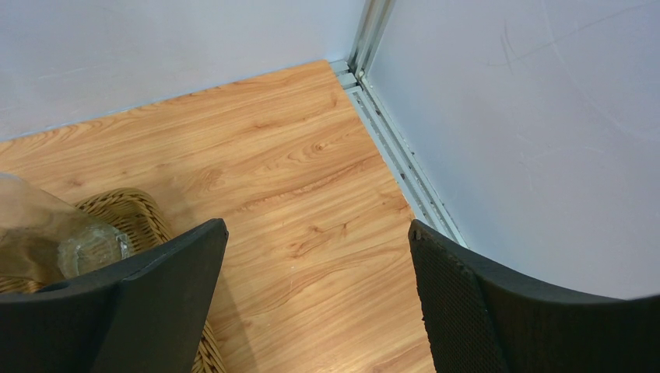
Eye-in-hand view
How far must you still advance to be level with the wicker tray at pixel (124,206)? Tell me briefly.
Roughly 5.5 inches.
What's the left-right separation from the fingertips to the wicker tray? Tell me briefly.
Should be 8.7 inches left.
